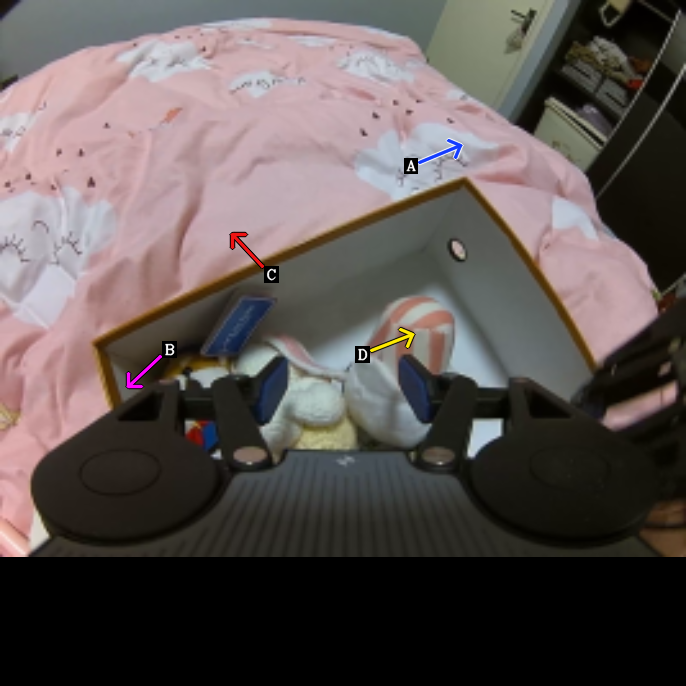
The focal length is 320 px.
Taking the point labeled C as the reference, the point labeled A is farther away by 13 centimeters.
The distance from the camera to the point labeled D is 19 centimeters.
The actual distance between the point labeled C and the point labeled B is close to 18 centimeters.
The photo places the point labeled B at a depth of 18 centimeters.
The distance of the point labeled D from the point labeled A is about 37 centimeters.
